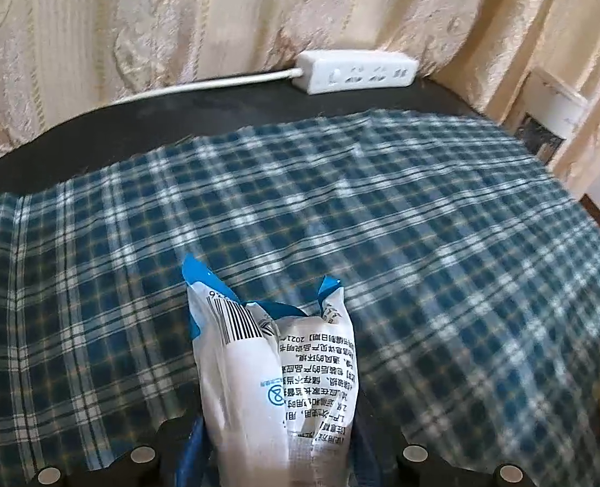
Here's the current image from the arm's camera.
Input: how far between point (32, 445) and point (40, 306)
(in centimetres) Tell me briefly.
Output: Around 7.9 cm, point to point.
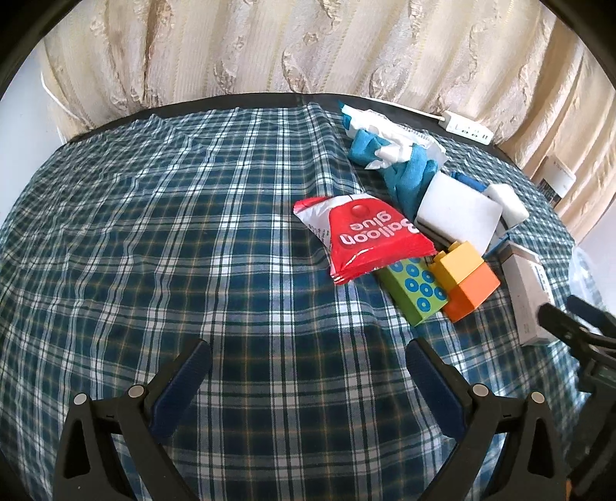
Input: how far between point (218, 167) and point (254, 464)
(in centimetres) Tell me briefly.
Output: Around 23.2 cm, point to point.
